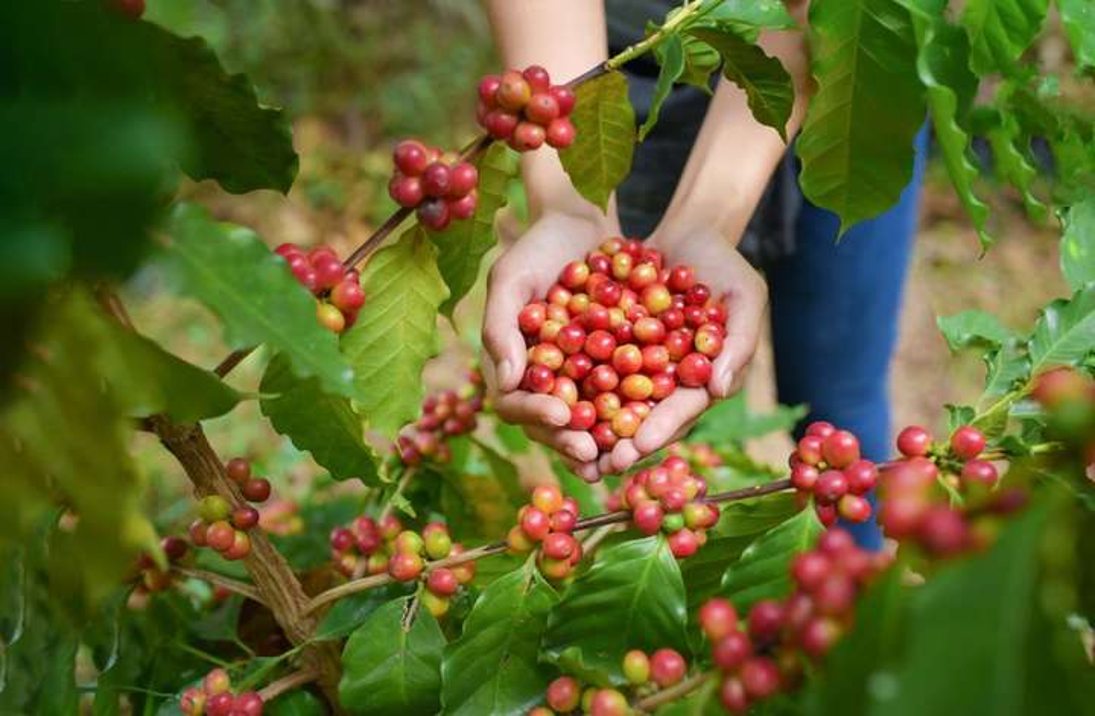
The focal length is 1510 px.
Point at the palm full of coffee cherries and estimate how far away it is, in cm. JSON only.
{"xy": [621, 338], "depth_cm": 91.0}
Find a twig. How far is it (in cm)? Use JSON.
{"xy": [504, 546], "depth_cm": 76.3}
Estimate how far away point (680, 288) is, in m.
0.950
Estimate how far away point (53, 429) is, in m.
0.563
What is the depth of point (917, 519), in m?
0.548
